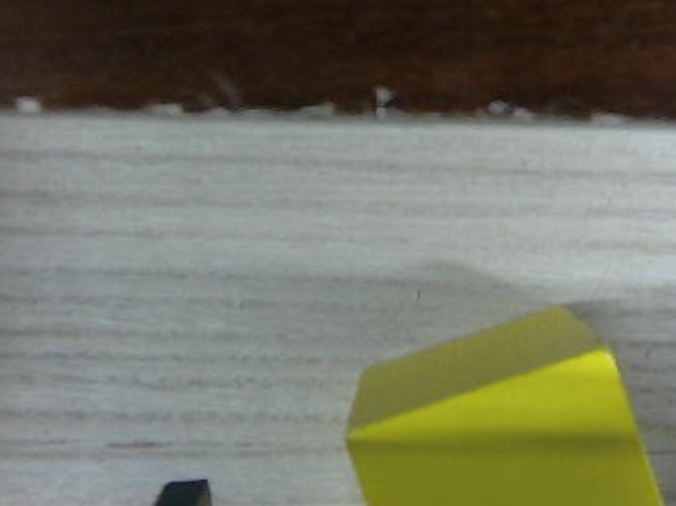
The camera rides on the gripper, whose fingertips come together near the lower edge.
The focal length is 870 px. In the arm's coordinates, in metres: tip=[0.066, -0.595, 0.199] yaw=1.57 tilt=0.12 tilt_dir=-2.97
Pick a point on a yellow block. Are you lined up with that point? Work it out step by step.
Yellow block: at (523, 489)
Spot straight below the gripper: (473, 493)
Offset right in the picture ~ 0.007 m
Offset up in the picture ~ 0.007 m
Picture right, in the arm's axes = (cos(yaw), sin(yaw)) = (cos(1.57), sin(1.57)) = (0.001, 1.000)
Picture up, in the arm's axes = (-sin(yaw), cos(yaw)) = (-1.000, 0.001)
Move = offset right * picture right + offset up * picture up = 0.007 * (0.001, 1.000) + 0.007 * (-1.000, 0.001) = (-0.007, 0.007) m
Goal = tip + move = (0.066, -0.595) + (-0.007, 0.007) = (0.059, -0.588) m
Length of the move = sqrt((-0.007)**2 + 0.007**2) = 0.010 m
Lined up (within 0.02 m)? 0.010 < 0.02, so yes
